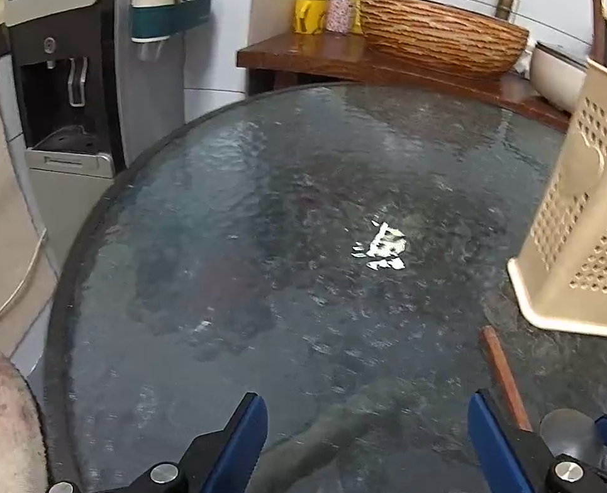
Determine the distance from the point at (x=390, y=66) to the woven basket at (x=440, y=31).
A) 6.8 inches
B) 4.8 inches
B
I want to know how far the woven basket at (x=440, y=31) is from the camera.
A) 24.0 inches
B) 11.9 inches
A
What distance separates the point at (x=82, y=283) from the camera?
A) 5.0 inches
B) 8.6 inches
B
